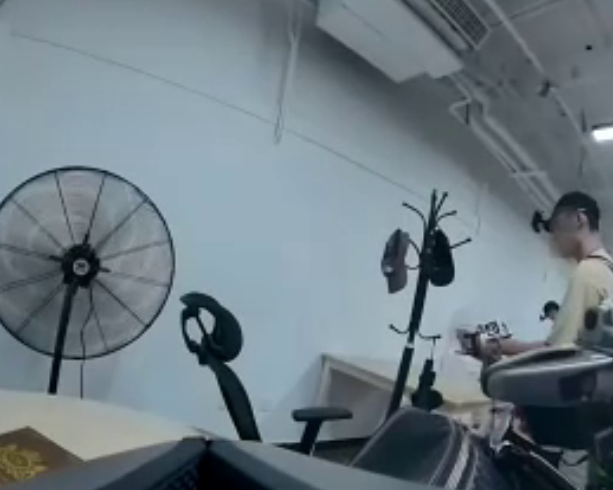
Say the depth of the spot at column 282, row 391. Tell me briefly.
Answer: About 2.22 m from the camera.
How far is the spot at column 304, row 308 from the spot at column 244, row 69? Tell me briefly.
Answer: About 1.55 m apart.
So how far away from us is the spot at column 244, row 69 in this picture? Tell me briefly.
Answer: It's about 2.06 m away.
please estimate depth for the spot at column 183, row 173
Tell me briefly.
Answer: I'd say 1.82 m.
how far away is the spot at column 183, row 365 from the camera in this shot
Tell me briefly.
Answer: 1.80 m from the camera.
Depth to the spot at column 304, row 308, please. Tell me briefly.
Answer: 2.32 m.
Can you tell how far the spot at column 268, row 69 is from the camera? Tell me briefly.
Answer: I'd estimate 2.17 m.
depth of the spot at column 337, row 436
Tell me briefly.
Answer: About 2.57 m from the camera.
